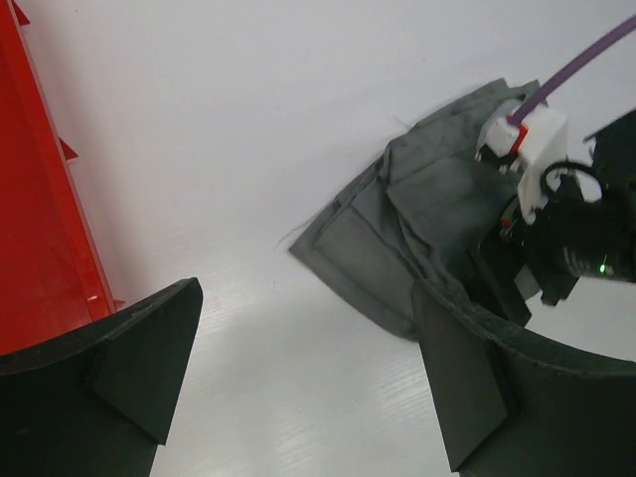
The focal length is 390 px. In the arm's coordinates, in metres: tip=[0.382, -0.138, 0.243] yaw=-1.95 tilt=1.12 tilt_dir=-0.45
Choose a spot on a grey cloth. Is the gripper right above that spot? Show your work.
Grey cloth: at (402, 226)
Where the gripper would land: (280, 315)
Error right in the picture ≈ 0.119 m
Error up in the picture ≈ 0.087 m
Picture right, in the arm's axes = (cos(yaw), sin(yaw)) = (cos(-1.95), sin(-1.95)) = (-0.370, -0.929)
Picture up, in the arm's axes = (-sin(yaw), cos(yaw)) = (0.929, -0.370)
Move = error right × picture right + error up × picture up = 0.119 × (-0.370, -0.929) + 0.087 × (0.929, -0.370) = (0.037, -0.143) m
Target = tip + move = (0.382, -0.138) + (0.037, -0.143) = (0.419, -0.281) m
Distance to move = √(0.037² + (-0.143)²) = 0.148 m
Lined up (within 0.02 m)? 0.148 ≥ 0.02, so no
